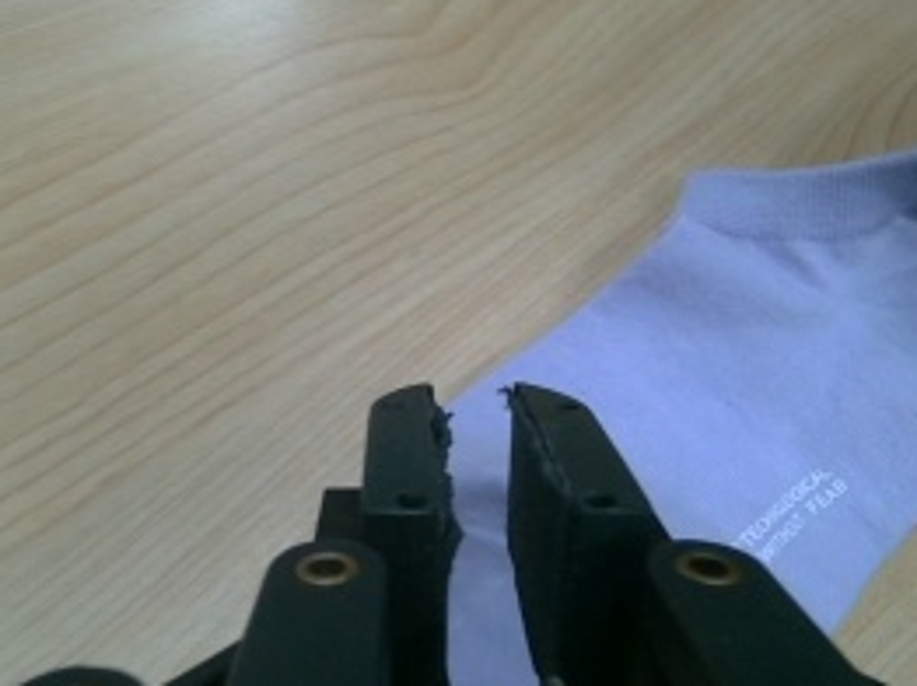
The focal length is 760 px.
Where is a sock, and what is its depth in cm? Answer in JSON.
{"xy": [834, 344], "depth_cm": 18.1}
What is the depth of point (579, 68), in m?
0.222
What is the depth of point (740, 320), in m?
0.182
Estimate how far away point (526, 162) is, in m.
0.203
